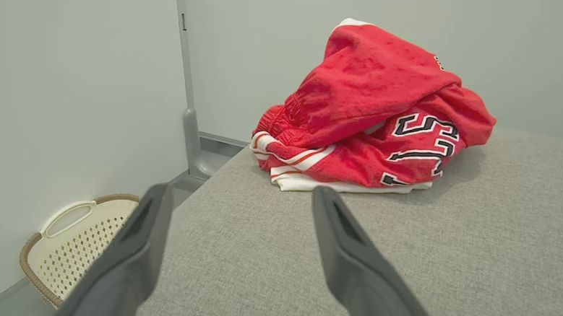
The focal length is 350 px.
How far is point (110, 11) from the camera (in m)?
0.617
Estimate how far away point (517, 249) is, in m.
0.270
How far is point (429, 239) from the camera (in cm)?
28.5
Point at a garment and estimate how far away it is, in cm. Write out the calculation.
Position in the image: (380, 115)
Endpoints: (304, 78), (431, 182)
Size in the image = sqrt((431 - 304)**2 + (182 - 78)**2) = 164 px
Actual size ~ 15.3 cm
Depth = focal length * actual size / size in the image = 350 * 15.3 / 164 = 32.7 cm
